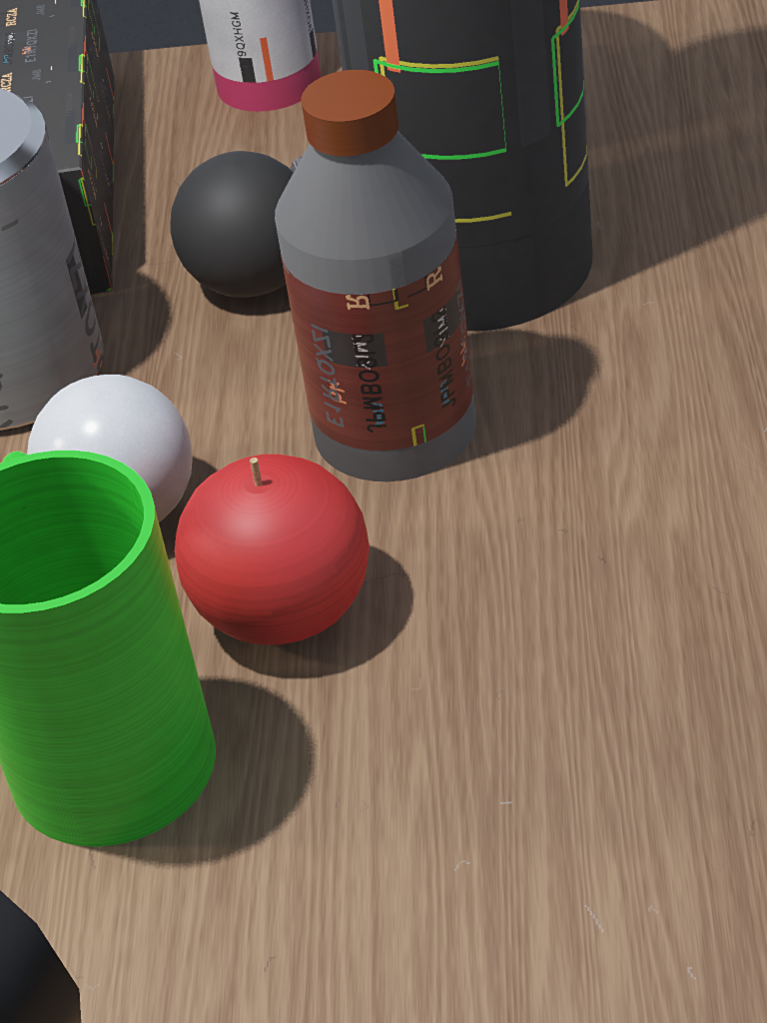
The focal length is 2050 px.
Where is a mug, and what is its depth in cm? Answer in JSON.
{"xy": [93, 654], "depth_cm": 57.0}
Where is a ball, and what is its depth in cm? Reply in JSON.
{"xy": [232, 223], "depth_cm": 77.6}
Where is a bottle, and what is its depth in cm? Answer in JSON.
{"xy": [375, 288], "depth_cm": 67.0}
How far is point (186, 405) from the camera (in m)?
0.773
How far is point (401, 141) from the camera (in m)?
0.666
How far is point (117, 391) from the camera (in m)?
0.694
